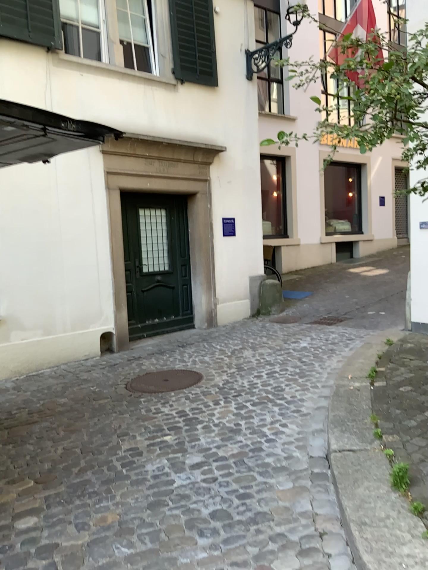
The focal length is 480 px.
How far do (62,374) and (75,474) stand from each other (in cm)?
233

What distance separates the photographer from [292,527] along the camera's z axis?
2.16 m

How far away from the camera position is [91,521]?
228 centimetres

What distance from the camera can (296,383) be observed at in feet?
13.5

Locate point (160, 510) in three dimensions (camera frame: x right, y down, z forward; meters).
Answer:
(-0.27, 1.12, 2.34)

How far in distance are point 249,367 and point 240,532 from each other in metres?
2.55

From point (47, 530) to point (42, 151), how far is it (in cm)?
216

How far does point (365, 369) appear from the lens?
4.04 meters

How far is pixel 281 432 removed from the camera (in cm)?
318

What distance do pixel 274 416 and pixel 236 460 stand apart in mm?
708

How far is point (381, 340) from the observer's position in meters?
4.96

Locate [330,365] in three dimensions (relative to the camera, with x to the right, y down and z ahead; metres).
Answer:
(1.09, 0.77, 4.48)

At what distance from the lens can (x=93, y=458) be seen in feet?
9.66

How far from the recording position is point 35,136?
2.76 metres

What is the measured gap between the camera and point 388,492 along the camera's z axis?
222 centimetres

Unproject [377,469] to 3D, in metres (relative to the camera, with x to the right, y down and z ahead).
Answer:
(0.83, 0.96, 2.44)

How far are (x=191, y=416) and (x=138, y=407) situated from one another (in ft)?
1.66
